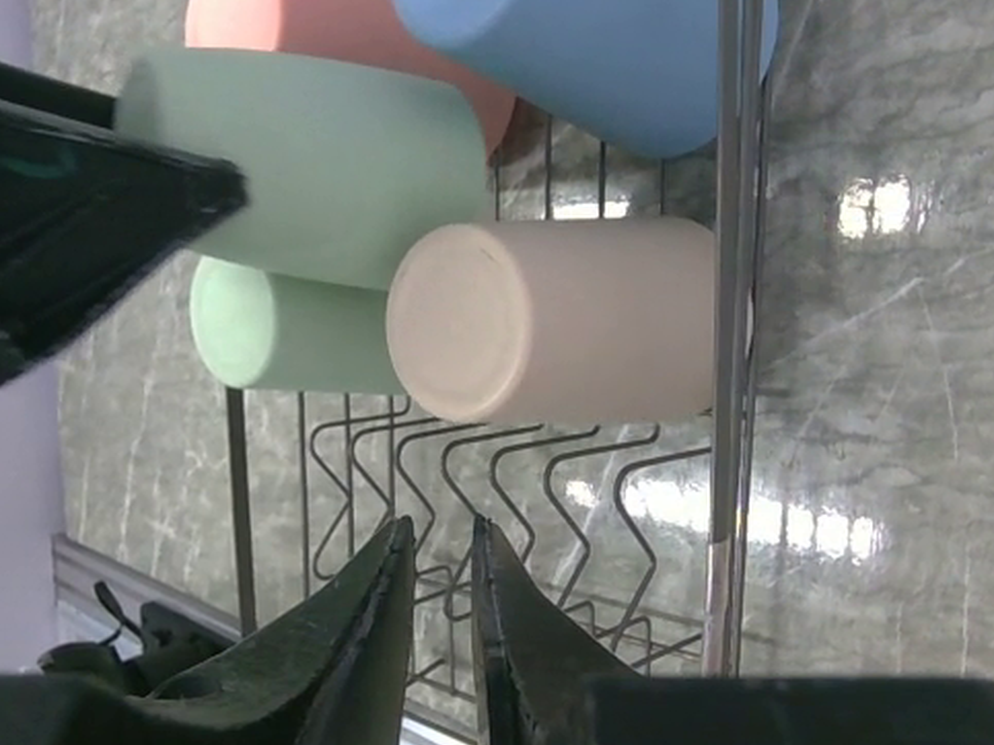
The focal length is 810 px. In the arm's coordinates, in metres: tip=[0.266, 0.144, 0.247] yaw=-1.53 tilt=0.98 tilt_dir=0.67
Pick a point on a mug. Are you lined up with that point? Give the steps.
Mug: at (359, 159)
Spot straight below the gripper: (729, 456)
Offset right in the image ~ -0.099 m
Offset up in the image ~ 0.090 m
Image right, in the arm's axes = (cos(yaw), sin(yaw)) = (cos(-1.53), sin(-1.53)) = (0.041, -0.999)
Image up, in the arm's axes = (-sin(yaw), cos(yaw)) = (0.999, 0.041)
Move = offset right * image right + offset up * image up = -0.099 * (0.041, -0.999) + 0.090 * (0.999, 0.041) = (0.086, 0.103) m
Goal = tip + move = (0.266, 0.144) + (0.086, 0.103) = (0.352, 0.247) m
Distance to move = sqrt(0.086**2 + 0.103**2) = 0.134 m
Lined up (within 0.02 m)? 0.134 >= 0.02, so no
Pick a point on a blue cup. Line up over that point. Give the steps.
Blue cup: at (601, 36)
Spot straight below the gripper: (729, 456)
Offset right in the image ~ -0.042 m
Offset up in the image ~ 0.126 m
Image right, in the arm's axes = (cos(yaw), sin(yaw)) = (cos(-1.53), sin(-1.53)) = (0.041, -0.999)
Image up, in the arm's axes = (-sin(yaw), cos(yaw)) = (0.999, 0.041)
Move = offset right * image right + offset up * image up = -0.042 * (0.041, -0.999) + 0.126 * (0.999, 0.041) = (0.124, 0.047) m
Goal = tip + move = (0.266, 0.144) + (0.124, 0.047) = (0.390, 0.191) m
Distance to move = sqrt(0.124**2 + 0.047**2) = 0.133 m
Lined up to begin with (within 0.02 m)? 0.133 >= 0.02, so no
